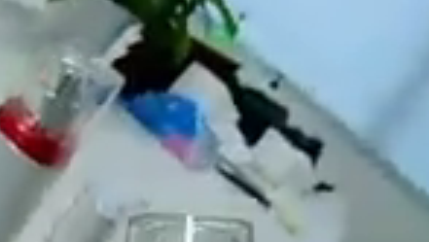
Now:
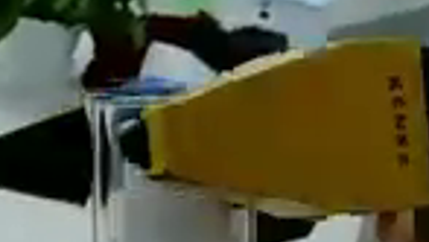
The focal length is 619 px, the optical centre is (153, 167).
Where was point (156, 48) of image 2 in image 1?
[195, 69]
